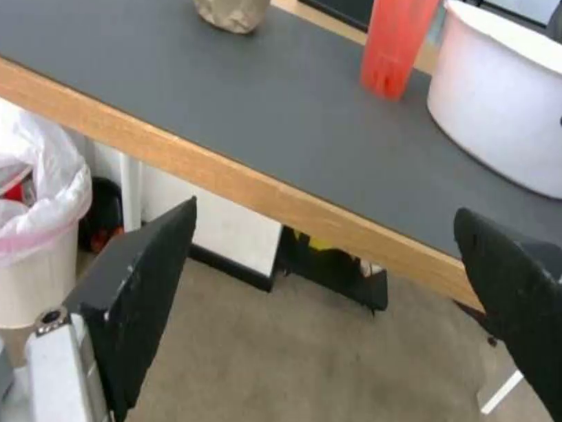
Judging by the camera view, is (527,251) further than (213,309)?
No

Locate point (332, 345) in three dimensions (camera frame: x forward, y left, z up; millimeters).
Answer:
(1166, -183, -351)

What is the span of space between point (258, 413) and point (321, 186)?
837 millimetres

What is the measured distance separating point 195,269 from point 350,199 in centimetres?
106.3

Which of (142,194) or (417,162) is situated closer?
(417,162)

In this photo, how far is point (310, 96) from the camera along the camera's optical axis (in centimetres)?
34.1

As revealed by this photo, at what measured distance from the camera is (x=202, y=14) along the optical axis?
0.394 m

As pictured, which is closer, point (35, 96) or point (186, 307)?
point (35, 96)

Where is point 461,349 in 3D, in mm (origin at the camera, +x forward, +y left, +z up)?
(1307, -723, -418)

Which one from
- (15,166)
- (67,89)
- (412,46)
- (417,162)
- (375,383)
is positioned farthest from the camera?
(375,383)

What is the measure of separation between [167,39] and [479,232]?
1.051 ft

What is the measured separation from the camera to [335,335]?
3.921ft

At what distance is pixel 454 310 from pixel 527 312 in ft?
5.079

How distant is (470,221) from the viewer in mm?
113

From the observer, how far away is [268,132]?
0.895ft

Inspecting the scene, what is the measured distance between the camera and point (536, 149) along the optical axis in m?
0.310

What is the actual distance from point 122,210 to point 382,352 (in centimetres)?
96.6

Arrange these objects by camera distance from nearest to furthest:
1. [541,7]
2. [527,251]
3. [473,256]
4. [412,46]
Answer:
[527,251]
[473,256]
[412,46]
[541,7]

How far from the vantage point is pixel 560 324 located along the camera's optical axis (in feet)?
0.252

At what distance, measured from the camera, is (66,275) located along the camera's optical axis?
0.909m

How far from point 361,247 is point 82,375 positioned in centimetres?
19.2

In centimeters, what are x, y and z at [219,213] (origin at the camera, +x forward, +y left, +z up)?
(115.9, 20.7, -0.6)

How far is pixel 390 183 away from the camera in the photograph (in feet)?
0.887
